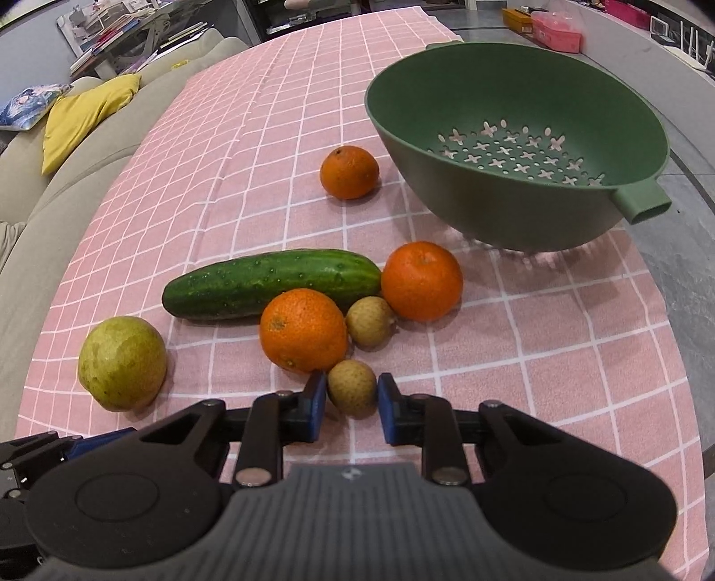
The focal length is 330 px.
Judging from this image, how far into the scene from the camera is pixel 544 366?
0.157 meters

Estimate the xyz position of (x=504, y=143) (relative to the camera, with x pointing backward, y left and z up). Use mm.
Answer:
(-247, -130, 136)

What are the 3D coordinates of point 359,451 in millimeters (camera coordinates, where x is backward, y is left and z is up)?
(-161, -3, -77)

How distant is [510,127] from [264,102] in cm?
33.8

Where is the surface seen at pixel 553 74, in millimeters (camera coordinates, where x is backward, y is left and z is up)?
(-190, -163, 185)

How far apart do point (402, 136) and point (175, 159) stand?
0.351 meters

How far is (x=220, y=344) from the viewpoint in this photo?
0.707ft

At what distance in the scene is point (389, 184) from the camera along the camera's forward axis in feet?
0.829

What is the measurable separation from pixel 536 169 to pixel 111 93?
133.5 centimetres

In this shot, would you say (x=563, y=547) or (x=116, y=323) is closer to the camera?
(x=563, y=547)

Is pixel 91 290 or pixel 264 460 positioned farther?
pixel 91 290

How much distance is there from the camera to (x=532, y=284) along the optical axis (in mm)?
182

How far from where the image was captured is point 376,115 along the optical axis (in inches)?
7.37

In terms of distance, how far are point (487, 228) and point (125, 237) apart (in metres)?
0.388

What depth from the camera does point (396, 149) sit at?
15.6 centimetres

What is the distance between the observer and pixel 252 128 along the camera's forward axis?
367 mm

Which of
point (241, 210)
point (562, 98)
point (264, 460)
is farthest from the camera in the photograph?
point (241, 210)

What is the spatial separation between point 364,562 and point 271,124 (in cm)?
42.3

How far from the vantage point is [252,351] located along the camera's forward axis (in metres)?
0.206

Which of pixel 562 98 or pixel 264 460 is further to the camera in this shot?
pixel 562 98

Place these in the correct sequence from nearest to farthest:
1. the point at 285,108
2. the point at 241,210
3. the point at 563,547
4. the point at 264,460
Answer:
the point at 563,547
the point at 264,460
the point at 241,210
the point at 285,108

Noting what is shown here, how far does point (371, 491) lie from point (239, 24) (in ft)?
9.650

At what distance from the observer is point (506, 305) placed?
180mm
